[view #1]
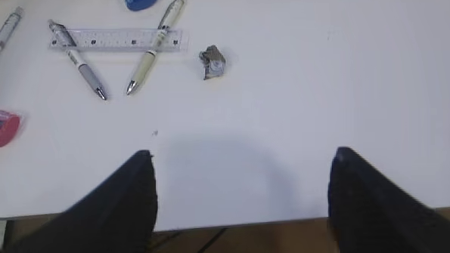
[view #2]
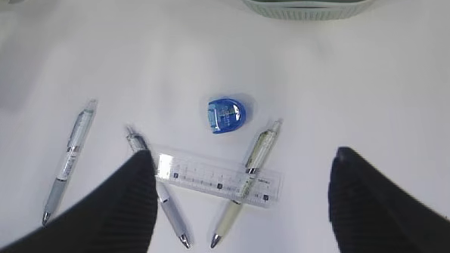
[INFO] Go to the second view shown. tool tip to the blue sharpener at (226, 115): 27.9 centimetres.
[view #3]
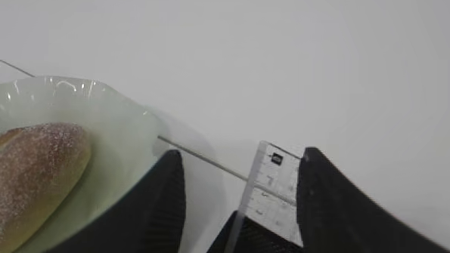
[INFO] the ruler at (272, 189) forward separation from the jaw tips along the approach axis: 3.6 centimetres.
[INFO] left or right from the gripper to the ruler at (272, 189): Right.
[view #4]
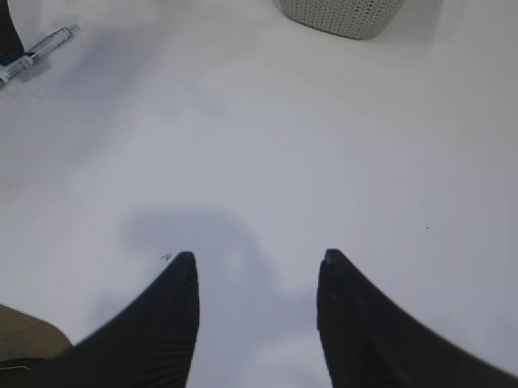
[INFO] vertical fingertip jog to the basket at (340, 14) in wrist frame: 5.6 centimetres up.
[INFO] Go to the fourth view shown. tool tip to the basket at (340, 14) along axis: 35.0 centimetres.
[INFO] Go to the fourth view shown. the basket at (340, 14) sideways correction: 9.4 centimetres to the right.
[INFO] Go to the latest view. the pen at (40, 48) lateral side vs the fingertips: Left.
